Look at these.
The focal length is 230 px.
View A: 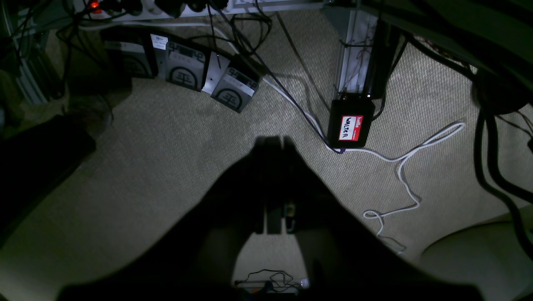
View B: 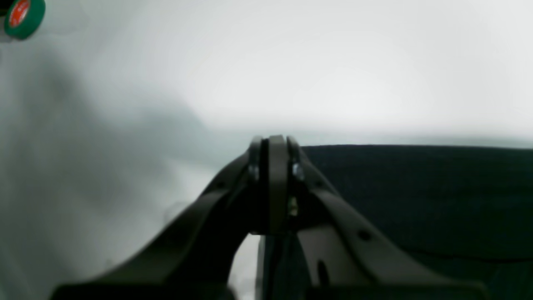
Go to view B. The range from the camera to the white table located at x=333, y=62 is 20.8 cm.
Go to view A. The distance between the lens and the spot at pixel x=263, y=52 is 46.4 cm.
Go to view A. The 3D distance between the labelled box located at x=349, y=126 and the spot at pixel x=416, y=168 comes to 27.1 cm.
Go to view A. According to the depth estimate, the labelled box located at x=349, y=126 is 49.3 cm from the camera.
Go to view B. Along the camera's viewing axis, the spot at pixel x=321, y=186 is 8.5 cm out.
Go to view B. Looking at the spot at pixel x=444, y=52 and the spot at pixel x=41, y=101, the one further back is the spot at pixel x=41, y=101.
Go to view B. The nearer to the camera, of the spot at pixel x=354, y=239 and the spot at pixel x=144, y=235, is the spot at pixel x=354, y=239.
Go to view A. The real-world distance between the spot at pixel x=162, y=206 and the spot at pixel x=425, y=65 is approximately 79.7 cm.
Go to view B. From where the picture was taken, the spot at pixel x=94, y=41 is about 23.2 cm away.
